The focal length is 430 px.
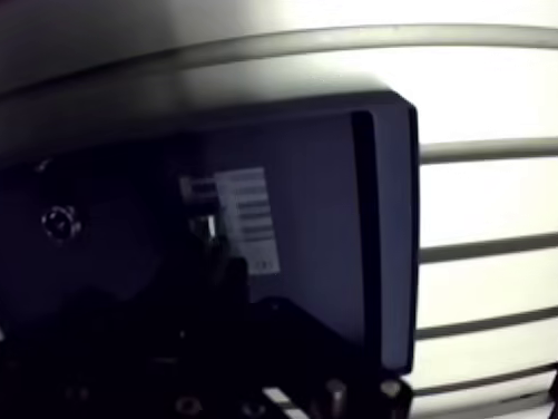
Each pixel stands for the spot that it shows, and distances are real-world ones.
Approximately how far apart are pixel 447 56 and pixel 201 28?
98mm

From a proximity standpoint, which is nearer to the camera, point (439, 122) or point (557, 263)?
point (439, 122)

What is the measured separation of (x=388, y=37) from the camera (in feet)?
0.52

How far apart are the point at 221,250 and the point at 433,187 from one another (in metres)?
0.10

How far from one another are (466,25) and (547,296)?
0.15 meters

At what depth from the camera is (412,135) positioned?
0.14 metres

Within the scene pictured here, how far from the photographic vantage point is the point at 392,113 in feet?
0.45

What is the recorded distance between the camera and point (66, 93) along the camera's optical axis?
166 millimetres

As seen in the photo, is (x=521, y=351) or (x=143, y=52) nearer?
(x=143, y=52)

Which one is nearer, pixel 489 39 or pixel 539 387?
pixel 489 39

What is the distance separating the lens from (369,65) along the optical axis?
158mm

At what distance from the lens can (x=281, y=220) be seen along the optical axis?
180 millimetres

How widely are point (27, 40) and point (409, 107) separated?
162 millimetres

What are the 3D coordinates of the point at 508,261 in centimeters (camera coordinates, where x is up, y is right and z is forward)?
(-2.6, 11.6, 19.3)

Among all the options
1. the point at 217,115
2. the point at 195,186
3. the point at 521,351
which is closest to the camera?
the point at 217,115

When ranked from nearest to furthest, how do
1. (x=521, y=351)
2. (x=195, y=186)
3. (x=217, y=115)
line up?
(x=217, y=115) < (x=195, y=186) < (x=521, y=351)

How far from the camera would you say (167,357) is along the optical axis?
10.1 centimetres

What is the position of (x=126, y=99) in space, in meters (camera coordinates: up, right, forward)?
(0.046, -0.064, 0.167)

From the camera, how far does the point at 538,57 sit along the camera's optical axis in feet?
0.49

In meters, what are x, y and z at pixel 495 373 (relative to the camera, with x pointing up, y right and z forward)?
(-0.101, 0.134, 0.226)

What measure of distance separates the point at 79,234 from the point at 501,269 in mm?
208

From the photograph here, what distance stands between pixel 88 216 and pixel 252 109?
0.300 ft

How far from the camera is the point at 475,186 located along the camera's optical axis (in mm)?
177
